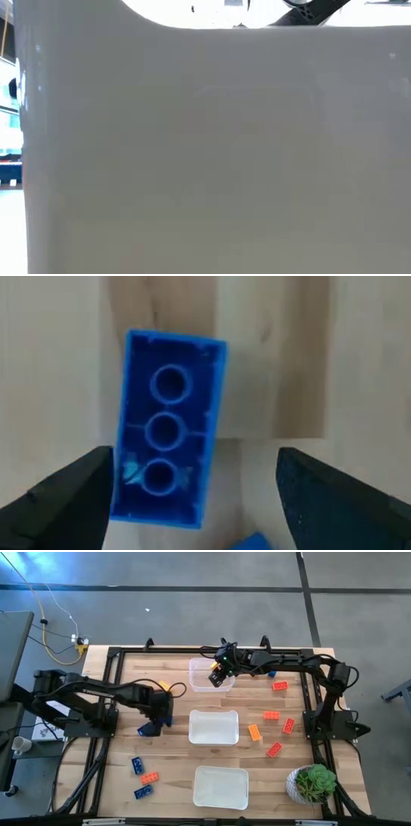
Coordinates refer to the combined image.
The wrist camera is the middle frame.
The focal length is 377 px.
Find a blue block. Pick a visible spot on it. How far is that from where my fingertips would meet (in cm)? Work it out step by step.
Where the fingertips would meet: pixel (202, 466), depth ≈ 11.0 cm
Blue block: pixel (166, 426), depth ≈ 12.0 cm
Ahead = object depth - fingertip depth = 12.0 - 11.0 = 1.0 cm
Right of the fingertips ≈ -1.1 cm
Down from the fingertips ≈ -1.1 cm
Total distance = sqrt(ahead^2 + right^2 + down^2) = sqrt(1.0^2 + (-1.1)^2 + (-1.1)^2) = 1.8 cm
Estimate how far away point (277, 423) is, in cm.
14.8
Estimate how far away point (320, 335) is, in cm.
14.3
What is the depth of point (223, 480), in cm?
15.0
